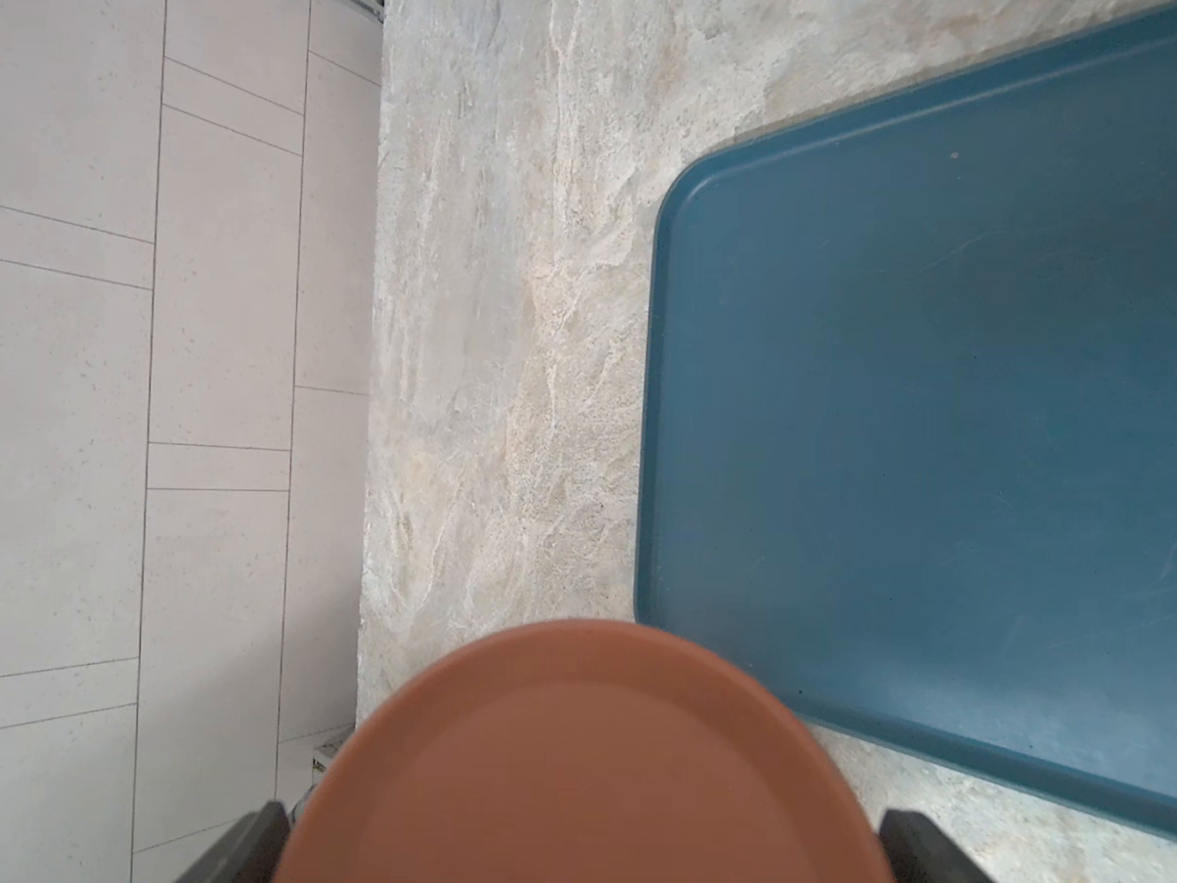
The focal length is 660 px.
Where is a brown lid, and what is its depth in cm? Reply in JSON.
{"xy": [580, 835], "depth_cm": 8.5}
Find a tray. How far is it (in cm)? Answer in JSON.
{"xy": [1094, 432], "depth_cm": 25.0}
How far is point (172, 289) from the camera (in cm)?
56.7
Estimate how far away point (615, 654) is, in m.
0.092
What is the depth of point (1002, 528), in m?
0.271
